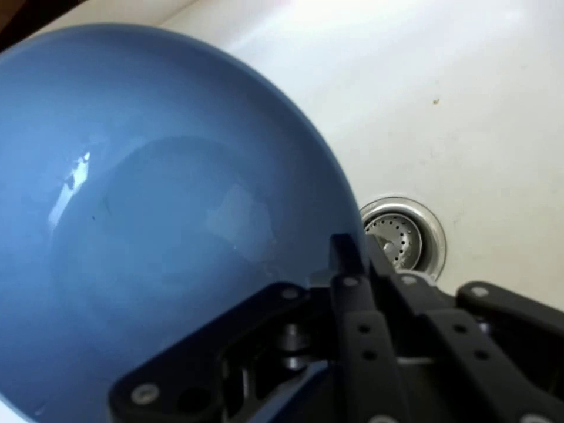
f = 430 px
Prompt: What distance separates the spot at pixel (81, 279) from the camera?
Response: I'd say 20.5 cm.

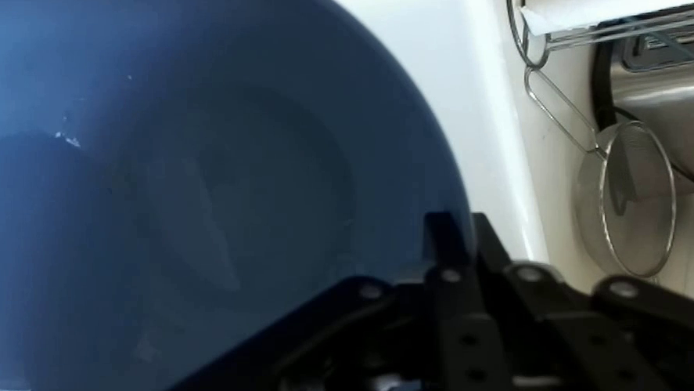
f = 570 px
Prompt: What distance separates the spot at pixel (224, 213) from the camera?
Response: I'd say 21.2 cm.

